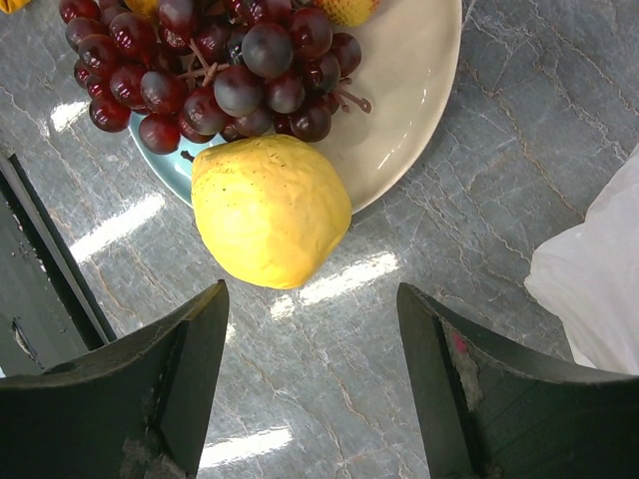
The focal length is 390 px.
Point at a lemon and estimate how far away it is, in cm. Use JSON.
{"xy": [272, 202], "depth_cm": 16.6}
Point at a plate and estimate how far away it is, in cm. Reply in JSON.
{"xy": [411, 39], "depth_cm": 19.7}
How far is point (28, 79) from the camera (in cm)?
28.9
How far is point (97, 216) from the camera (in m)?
0.298
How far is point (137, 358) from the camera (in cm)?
8.0
